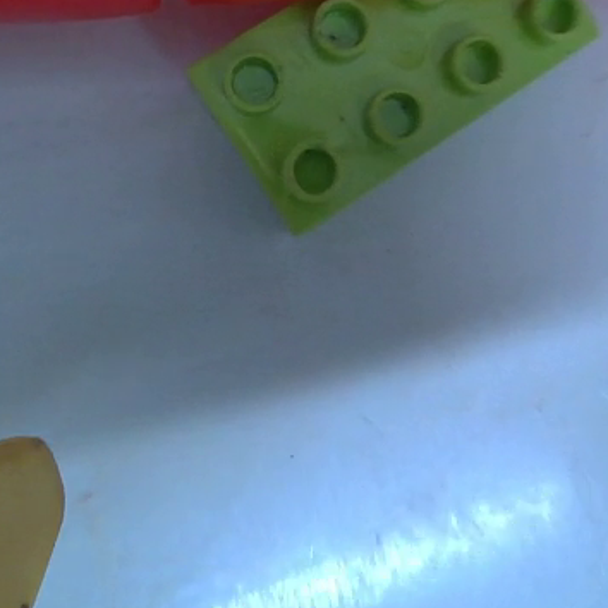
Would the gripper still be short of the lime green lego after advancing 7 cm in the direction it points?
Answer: Nope
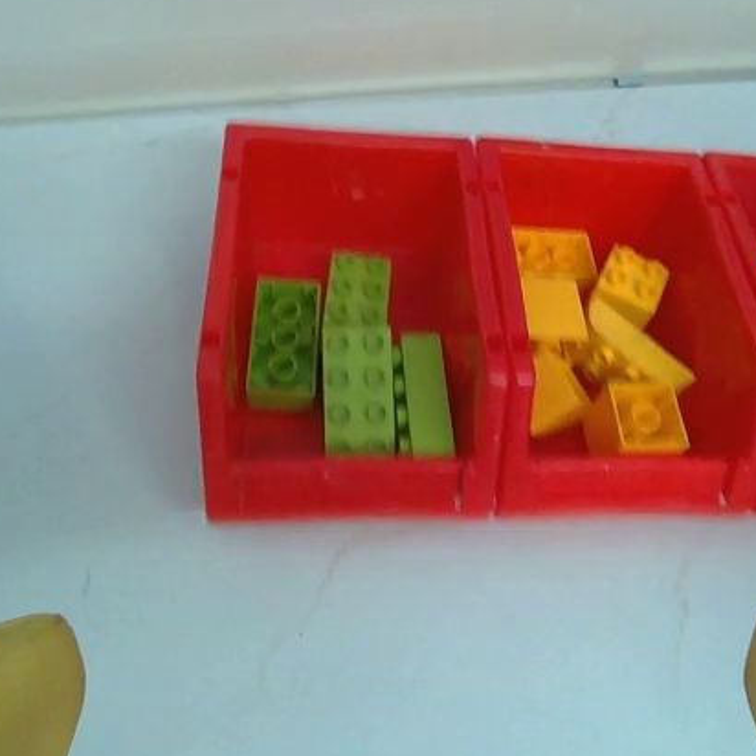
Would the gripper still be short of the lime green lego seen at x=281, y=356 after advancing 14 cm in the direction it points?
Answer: Yep
